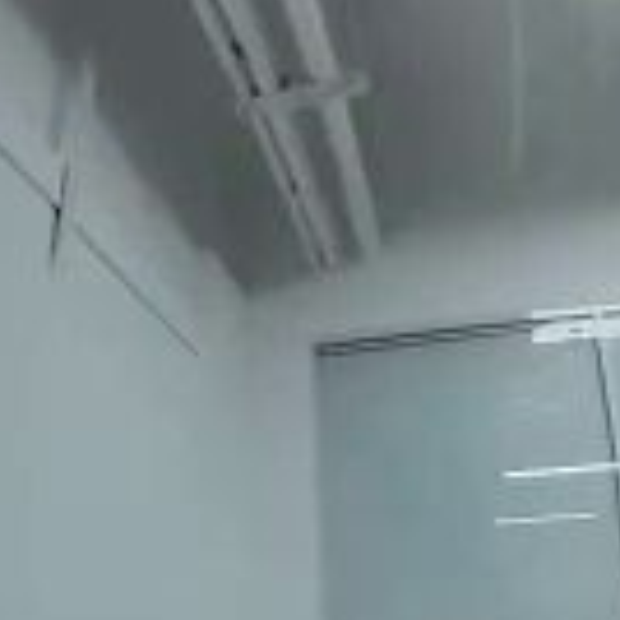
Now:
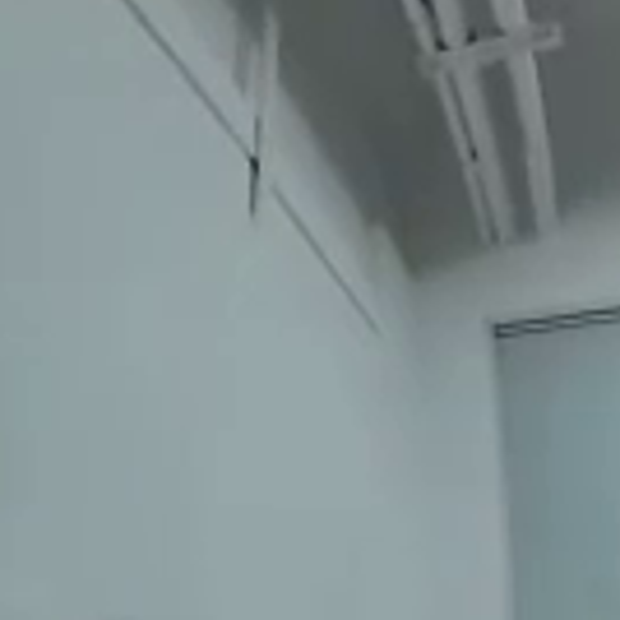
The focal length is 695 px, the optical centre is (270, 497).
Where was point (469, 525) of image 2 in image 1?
[289, 533]
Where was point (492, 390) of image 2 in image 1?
[312, 406]
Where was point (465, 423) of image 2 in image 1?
[287, 438]
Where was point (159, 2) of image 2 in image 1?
out of view
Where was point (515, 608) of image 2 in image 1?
[331, 610]
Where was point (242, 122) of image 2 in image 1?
[47, 170]
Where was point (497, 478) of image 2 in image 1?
[316, 490]
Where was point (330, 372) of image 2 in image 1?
[138, 399]
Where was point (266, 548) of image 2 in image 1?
[59, 565]
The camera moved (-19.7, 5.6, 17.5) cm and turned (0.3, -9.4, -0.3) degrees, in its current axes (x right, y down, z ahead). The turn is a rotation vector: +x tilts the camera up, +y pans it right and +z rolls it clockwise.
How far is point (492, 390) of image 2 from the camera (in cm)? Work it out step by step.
In image 1: (312, 406)
Lens distortion: too large to triangulate
Depth by eye: about 242.6 cm
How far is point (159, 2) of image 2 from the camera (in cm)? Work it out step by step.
In image 1: out of view, so can't triangulate
Depth by eye: about 108.2 cm
